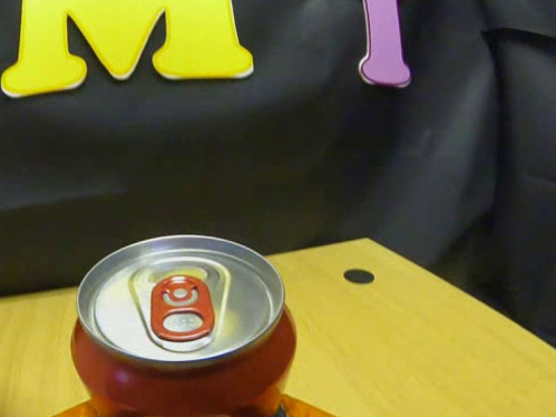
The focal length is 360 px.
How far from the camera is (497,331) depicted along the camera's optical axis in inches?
15.50

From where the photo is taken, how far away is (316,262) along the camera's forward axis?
0.581 m

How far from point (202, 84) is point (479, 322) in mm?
520

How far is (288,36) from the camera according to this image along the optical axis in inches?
19.25

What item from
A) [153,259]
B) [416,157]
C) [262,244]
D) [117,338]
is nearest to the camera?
[117,338]

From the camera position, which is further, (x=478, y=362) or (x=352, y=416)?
(x=478, y=362)

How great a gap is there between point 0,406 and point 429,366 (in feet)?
1.512

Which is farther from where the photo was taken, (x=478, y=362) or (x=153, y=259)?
(x=478, y=362)

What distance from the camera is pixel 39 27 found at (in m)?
0.325

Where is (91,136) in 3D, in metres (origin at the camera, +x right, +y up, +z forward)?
(-0.225, 0.110, 0.395)

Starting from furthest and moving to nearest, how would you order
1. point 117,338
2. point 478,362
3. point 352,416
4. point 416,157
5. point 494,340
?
point 416,157 → point 494,340 → point 478,362 → point 352,416 → point 117,338

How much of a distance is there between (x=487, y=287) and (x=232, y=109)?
0.750 metres

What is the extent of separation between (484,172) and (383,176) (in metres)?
0.276

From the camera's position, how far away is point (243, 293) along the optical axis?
0.093 m

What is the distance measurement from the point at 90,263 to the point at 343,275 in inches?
14.95

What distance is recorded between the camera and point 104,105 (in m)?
0.393

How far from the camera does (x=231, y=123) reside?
479 mm

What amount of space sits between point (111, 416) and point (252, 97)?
1.558 feet

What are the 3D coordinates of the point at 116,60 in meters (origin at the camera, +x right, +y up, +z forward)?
(-0.189, 0.221, 0.385)

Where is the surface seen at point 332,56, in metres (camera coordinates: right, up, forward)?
(0.100, 0.280, 0.532)

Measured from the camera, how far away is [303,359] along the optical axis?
0.350 metres

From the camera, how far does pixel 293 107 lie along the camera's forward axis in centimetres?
51.9

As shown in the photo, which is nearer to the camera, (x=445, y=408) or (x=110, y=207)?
(x=445, y=408)
